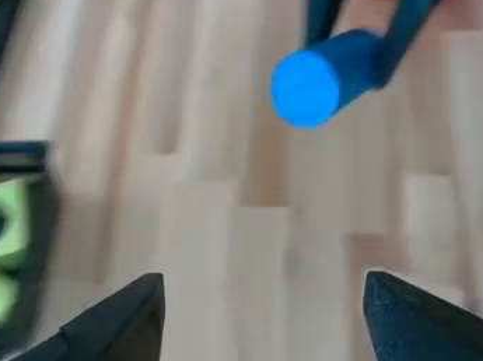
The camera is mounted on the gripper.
If the robot turns its camera a little to the left, does the blue cylinder @ (325,74) move toward the middle of the view?
No
If the blue cylinder @ (325,74) were pushed sideways toward the image's nearest edge, would it go left or right?
Right
